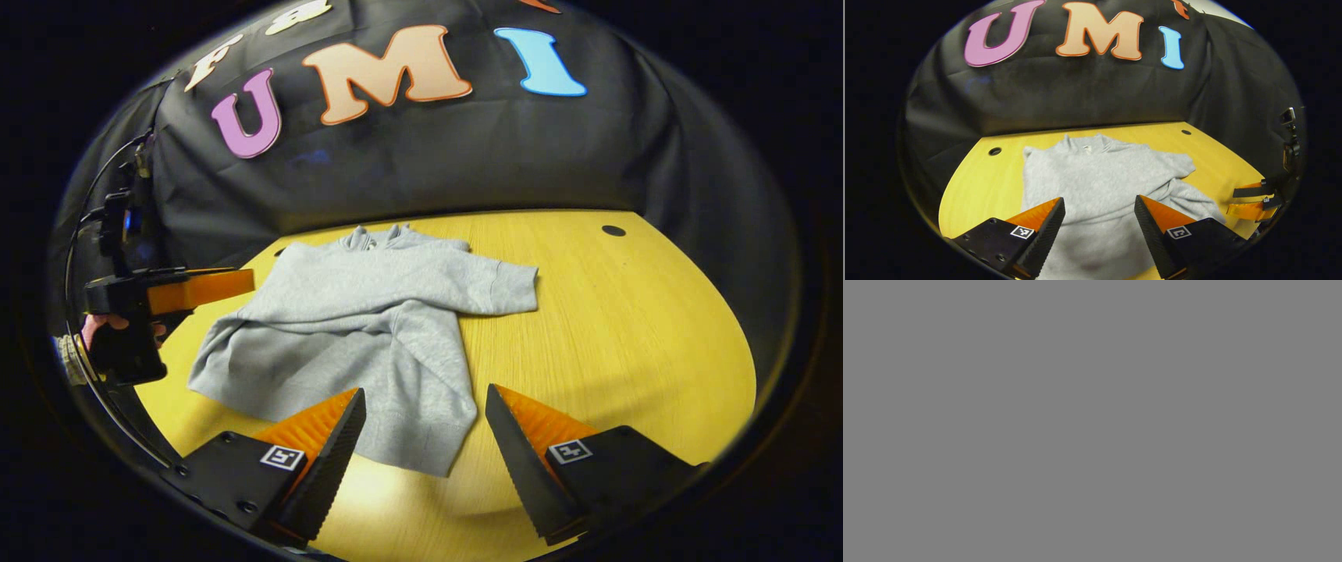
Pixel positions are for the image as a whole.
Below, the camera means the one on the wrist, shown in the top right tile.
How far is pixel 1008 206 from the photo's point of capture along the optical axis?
215 mm

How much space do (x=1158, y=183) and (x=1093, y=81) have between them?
419 mm

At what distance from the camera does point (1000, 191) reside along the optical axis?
0.250 metres

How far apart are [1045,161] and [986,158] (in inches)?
9.60

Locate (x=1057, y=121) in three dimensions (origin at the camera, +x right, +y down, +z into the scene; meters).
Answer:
(-0.137, -0.079, 0.509)

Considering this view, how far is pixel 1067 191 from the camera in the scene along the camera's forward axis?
9.82 inches

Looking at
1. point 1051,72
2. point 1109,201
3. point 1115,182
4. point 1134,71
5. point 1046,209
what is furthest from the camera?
point 1134,71

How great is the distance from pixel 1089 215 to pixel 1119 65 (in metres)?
0.537

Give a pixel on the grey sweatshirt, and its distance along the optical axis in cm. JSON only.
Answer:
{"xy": [1101, 186], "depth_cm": 27.2}

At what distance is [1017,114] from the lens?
0.450 m

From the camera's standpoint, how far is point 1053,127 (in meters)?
0.525

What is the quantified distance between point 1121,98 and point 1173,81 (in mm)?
300

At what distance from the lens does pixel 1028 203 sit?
8.65 inches

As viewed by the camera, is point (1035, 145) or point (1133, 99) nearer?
point (1035, 145)

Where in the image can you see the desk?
(984, 181)

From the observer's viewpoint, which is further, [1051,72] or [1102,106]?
[1102,106]

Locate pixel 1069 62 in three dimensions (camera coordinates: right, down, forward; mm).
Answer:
(-87, -296, 393)

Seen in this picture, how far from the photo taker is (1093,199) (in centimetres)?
23.4

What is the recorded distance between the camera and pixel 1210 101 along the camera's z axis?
1.913 feet
